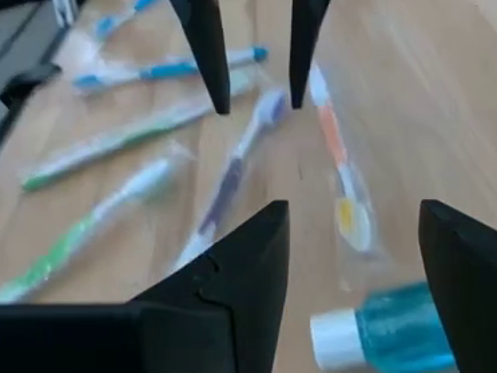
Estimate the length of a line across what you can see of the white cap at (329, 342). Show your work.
Actual span ~ 1.9 cm
Edges: (312, 346), (358, 336)
Span in pixels = sqrt((358 - 312)**2 + (346 - 336)**2) = 47 px
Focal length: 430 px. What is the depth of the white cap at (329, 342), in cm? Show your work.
Distance = focal length * actual span / span in pixels = 430 * 1.9 / 47 = 17.4 cm
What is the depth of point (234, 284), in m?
0.063
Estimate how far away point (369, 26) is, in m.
0.373
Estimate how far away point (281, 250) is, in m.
0.090
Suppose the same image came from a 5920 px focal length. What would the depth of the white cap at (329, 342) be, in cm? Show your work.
Distance = focal length * actual span / span in pixels = 5920 * 1.9 / 47 = 239.3 cm
